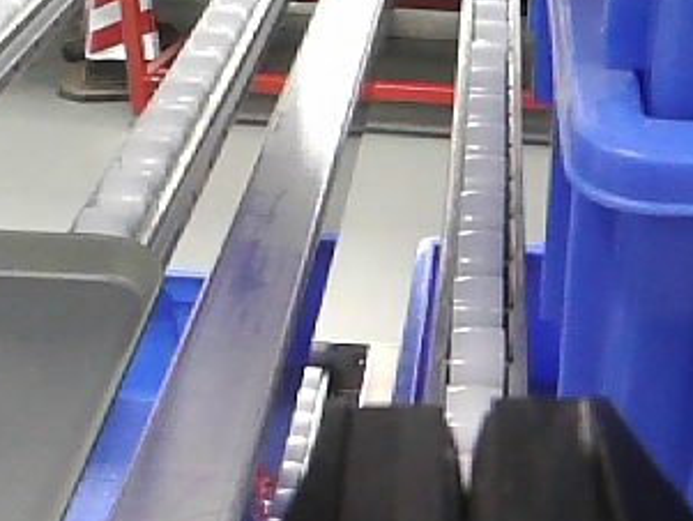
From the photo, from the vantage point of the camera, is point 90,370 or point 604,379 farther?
point 90,370

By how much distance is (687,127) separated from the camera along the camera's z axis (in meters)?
0.250

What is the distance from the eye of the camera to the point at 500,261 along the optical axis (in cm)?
51.8

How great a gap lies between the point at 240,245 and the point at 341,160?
11.2cm

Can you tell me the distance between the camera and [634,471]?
3.76 inches

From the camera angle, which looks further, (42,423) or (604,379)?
(42,423)

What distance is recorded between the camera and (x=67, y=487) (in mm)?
355

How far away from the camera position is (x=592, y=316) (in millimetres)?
290

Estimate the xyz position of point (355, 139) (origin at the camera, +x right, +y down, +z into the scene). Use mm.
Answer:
(5, -64, 597)

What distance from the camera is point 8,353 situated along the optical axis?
42.3cm

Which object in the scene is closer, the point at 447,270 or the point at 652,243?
the point at 652,243

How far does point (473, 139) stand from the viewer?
62.8cm

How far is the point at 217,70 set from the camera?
695 mm

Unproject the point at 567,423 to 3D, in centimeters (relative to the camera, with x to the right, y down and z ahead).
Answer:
(2.0, 1.5, 10.3)

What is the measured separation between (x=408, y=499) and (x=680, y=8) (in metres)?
0.179

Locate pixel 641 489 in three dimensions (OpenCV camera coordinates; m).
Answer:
(0.024, 0.019, 0.093)

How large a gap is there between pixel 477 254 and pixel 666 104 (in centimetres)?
26.8

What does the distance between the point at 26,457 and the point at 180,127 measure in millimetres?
283

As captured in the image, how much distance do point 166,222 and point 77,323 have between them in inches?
5.03

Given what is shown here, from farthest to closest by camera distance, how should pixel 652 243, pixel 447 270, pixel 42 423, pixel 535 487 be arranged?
pixel 447 270
pixel 42 423
pixel 652 243
pixel 535 487

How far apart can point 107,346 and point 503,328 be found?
0.525 ft

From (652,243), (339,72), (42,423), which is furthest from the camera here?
(339,72)

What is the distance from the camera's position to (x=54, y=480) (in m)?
0.359
